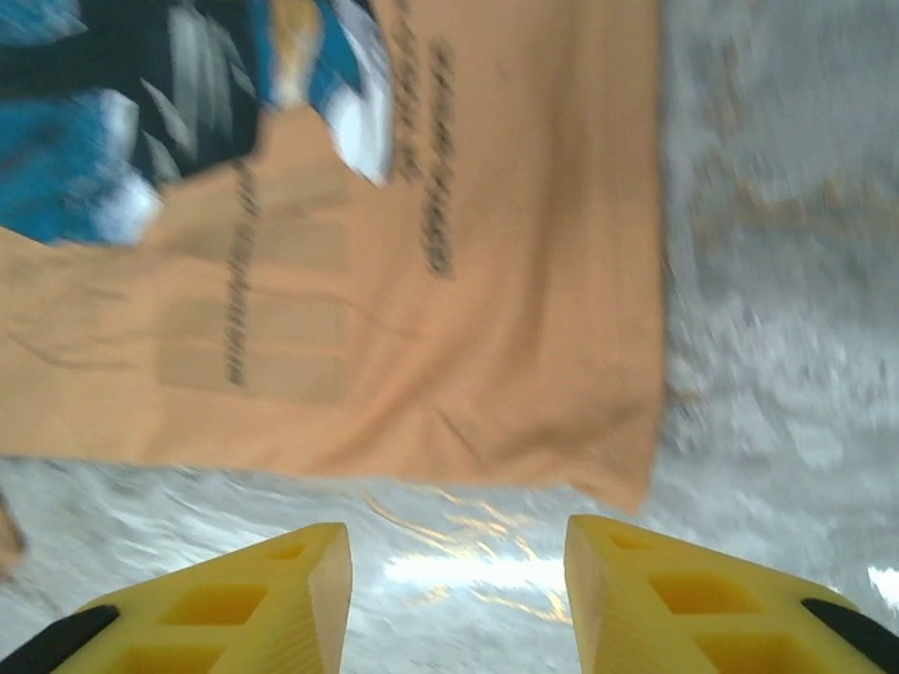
Along the approach axis only, how far from the fingertips to the cloth at (x=451, y=323)?
1: 21.6cm 2: 11.2cm
Answer:
2
Would the tool's pointing direction hit within 2cm of the cloth at (x=451, y=323)?
1: Yes 2: No
Answer:
1
